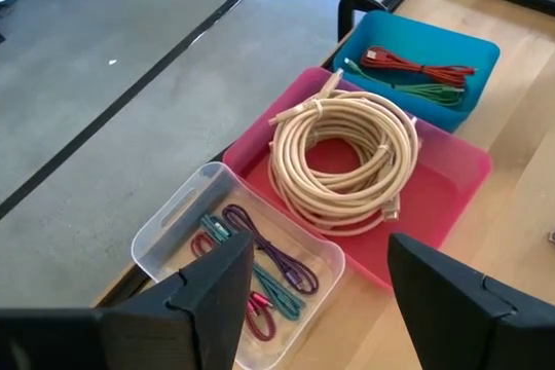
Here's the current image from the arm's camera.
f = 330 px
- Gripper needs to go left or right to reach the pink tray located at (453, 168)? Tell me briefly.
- For the pink tray, it's right.
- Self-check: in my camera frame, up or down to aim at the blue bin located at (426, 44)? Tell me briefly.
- Up, in the camera frame.
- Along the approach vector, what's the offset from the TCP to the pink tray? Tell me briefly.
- 290 mm.
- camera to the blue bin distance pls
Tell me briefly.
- 454 mm.
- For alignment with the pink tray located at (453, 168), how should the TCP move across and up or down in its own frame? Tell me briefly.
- It's 189 mm right and 59 mm down.
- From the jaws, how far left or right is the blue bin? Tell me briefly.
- That's 177 mm right.
